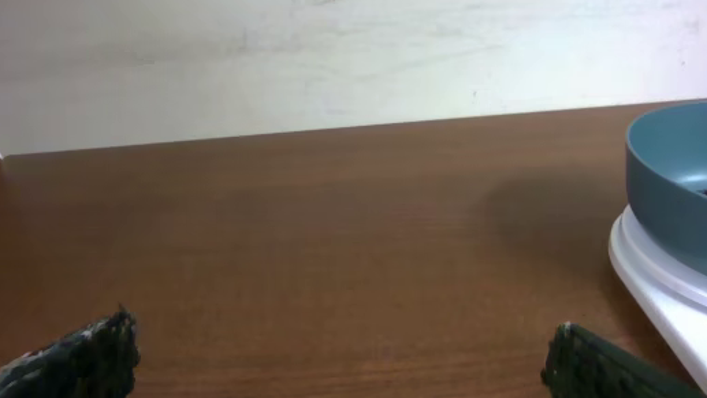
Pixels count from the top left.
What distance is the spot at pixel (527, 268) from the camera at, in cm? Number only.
35.0
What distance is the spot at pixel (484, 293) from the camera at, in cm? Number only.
33.1
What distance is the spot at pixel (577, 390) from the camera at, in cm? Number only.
8.9
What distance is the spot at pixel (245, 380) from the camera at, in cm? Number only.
28.7
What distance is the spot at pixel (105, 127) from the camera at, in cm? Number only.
62.5
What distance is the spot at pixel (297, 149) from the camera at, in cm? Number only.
57.3
